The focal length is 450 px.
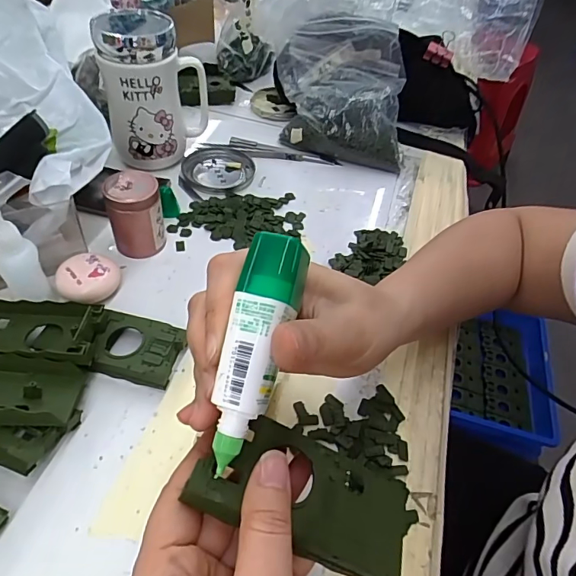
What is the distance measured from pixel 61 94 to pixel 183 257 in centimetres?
17.7

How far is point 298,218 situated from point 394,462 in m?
0.258

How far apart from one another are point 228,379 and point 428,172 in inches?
17.32

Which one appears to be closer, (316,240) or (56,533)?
(56,533)

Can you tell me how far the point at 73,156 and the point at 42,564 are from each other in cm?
28.4

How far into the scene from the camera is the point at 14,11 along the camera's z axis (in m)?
0.410

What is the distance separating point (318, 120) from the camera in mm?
522

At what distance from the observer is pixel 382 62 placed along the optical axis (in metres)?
0.549

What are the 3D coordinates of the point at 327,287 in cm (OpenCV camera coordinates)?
(2.0, 0.0, 23.3)

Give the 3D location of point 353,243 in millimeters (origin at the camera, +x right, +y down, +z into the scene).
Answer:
(64, -44, 448)

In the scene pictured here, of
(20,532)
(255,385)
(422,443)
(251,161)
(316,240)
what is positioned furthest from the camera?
(251,161)

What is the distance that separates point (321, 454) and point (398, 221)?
316mm

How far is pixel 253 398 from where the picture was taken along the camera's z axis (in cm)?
18.3

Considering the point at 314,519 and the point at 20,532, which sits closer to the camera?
the point at 314,519

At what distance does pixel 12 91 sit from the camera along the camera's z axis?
39.5cm

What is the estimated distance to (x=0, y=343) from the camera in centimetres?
32.6

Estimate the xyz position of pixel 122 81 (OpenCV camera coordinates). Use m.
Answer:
(-0.155, -0.192, 0.423)

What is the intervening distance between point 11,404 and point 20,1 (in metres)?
0.361

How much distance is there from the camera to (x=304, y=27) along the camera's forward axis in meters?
0.542

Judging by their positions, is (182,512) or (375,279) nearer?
(182,512)

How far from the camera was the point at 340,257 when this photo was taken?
1.414 ft

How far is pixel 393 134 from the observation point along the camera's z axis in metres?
0.543

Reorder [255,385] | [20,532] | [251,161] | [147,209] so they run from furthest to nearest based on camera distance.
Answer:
[251,161]
[147,209]
[20,532]
[255,385]
